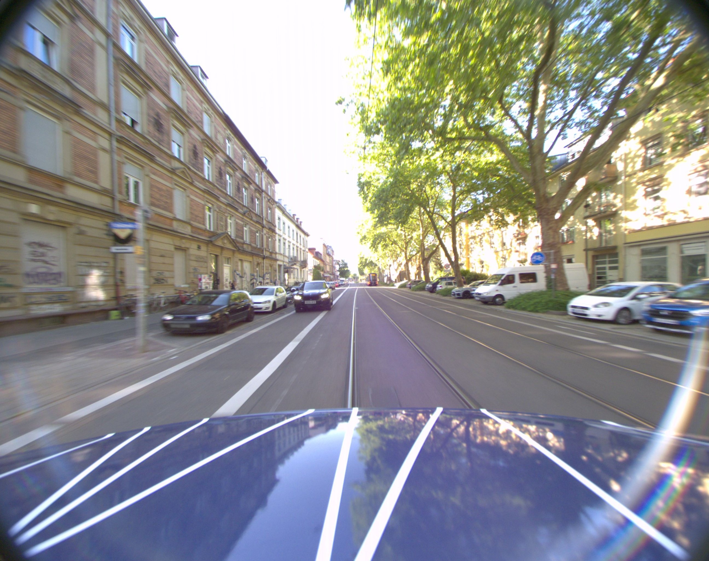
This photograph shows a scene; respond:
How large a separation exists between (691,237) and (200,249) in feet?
105

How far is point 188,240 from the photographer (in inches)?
628

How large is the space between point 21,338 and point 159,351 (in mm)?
5355

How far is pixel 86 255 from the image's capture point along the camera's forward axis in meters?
9.81

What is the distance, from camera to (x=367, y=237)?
44051 millimetres

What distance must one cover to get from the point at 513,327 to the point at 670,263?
17.5m

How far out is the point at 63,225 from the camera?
9.06 m

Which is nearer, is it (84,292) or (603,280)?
(84,292)

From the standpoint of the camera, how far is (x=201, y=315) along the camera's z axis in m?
7.84

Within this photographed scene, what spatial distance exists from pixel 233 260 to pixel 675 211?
32.6 m

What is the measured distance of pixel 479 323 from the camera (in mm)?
9771

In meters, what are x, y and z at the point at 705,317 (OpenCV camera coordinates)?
(9.07, 0.88, 6.46)

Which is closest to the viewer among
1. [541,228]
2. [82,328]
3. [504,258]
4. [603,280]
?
[82,328]

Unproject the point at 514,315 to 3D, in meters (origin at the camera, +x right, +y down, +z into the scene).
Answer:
(8.19, 1.66, 12.88)

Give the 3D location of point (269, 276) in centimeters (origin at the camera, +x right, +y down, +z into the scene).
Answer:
(-1063, -84, 3049)

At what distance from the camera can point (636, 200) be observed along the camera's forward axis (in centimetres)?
1886

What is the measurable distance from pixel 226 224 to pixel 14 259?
45.1 ft

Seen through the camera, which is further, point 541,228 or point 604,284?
point 604,284

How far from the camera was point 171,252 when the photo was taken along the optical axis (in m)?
14.6

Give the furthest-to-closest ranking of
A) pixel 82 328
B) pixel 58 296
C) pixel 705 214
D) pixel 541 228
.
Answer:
pixel 705 214
pixel 541 228
pixel 82 328
pixel 58 296

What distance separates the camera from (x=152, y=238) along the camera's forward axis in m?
13.2

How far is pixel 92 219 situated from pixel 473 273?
40917 millimetres

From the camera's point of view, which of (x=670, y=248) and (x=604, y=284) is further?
(x=604, y=284)
